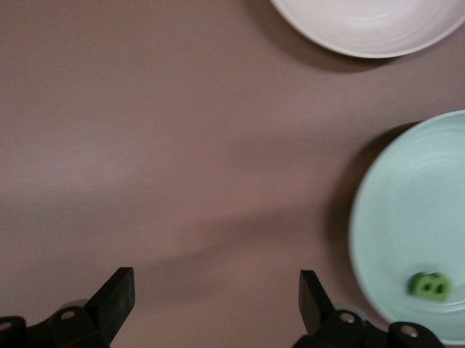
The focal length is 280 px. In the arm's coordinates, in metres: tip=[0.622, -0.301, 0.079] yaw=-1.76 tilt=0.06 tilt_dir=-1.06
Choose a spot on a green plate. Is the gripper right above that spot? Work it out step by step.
Green plate: pixel (407, 219)
Going straight down, the gripper lands at: (218, 242)
Offset right in the image ≈ 0.171 m
Offset up in the image ≈ 0.016 m
Image right, in the arm's axes = (cos(yaw), sin(yaw)) = (cos(-1.76), sin(-1.76)) = (-0.188, -0.982)
Image up, in the arm's axes = (-sin(yaw), cos(yaw)) = (0.982, -0.188)
Move = offset right × image right + offset up × image up = 0.171 × (-0.188, -0.982) + 0.016 × (0.982, -0.188) = (-0.016, -0.171) m
Goal = tip + move = (0.622, -0.301) + (-0.016, -0.171) = (0.606, -0.472) m
Distance to move = √((-0.016)² + (-0.171)²) = 0.172 m
Lined up (within 0.02 m)? 0.172 ≥ 0.02, so no
